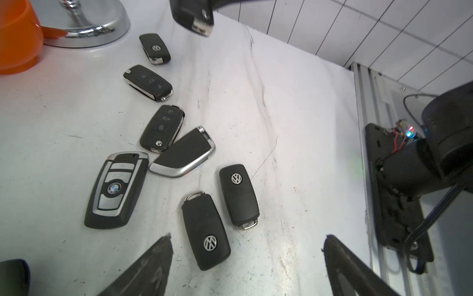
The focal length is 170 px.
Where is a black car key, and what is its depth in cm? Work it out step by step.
Pixel: (202, 221)
Edges: (188, 235), (222, 223)
Span in the image = sqrt((222 - 188)^2 + (235 - 223)^2) = 36 px
Physical span: about 3.3 cm
Distance = focal length * physical span / span in the image = 170 * 3.3 / 36 = 15.6 cm
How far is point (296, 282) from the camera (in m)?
0.168
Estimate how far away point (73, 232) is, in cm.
15.0
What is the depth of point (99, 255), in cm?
14.6
